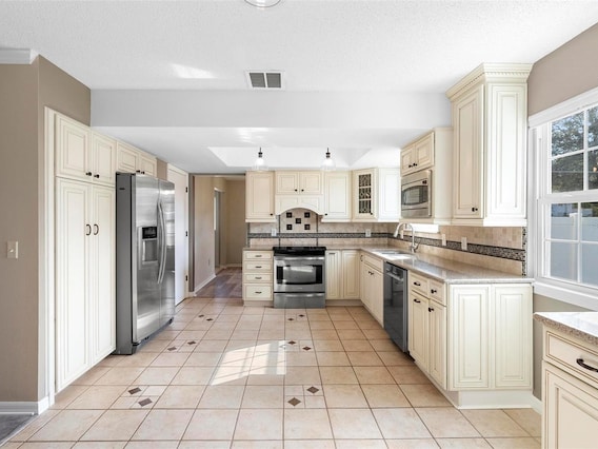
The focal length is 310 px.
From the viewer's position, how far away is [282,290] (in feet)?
15.4

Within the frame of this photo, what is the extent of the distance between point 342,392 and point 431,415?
619mm

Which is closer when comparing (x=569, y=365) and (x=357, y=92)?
(x=569, y=365)

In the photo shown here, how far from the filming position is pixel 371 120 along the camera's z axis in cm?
264

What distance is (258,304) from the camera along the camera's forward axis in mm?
4771

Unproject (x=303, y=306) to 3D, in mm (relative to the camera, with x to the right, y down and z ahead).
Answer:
(69, 1243, 4709)

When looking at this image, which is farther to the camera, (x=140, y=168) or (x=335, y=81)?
(x=140, y=168)

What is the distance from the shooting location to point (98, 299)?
2721mm

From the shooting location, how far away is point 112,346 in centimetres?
294

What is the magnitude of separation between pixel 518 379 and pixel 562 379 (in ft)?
3.80

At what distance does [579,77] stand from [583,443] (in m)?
1.93

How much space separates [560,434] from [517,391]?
1.14 meters

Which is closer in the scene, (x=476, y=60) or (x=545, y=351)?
(x=545, y=351)

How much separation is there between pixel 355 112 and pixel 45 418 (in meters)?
3.19

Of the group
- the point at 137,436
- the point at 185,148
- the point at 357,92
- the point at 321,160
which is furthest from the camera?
the point at 321,160

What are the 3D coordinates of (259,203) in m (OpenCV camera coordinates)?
(-0.64, -0.33, 5.00)

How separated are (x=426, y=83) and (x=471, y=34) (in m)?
0.64

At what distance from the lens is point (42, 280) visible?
2108 millimetres

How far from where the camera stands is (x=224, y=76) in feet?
7.65

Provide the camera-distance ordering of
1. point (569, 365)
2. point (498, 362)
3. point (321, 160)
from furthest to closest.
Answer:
point (321, 160)
point (498, 362)
point (569, 365)

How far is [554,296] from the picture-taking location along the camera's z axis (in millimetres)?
2024

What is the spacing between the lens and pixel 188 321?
3.99 metres

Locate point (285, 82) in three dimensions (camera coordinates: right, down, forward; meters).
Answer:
(-0.11, -1.12, 2.44)
